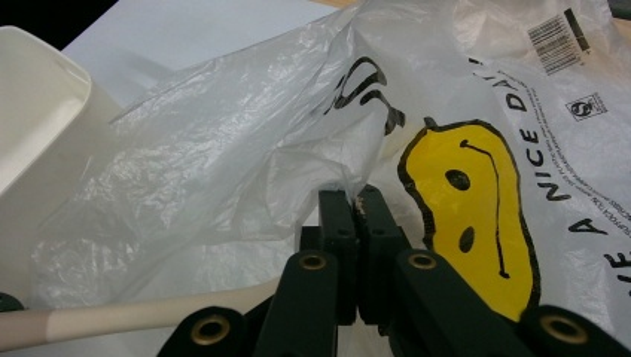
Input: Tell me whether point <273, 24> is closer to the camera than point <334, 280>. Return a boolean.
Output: False
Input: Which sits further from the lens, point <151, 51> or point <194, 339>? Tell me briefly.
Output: Point <151, 51>, I'd say.
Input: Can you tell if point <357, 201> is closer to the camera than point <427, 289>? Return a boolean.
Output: False
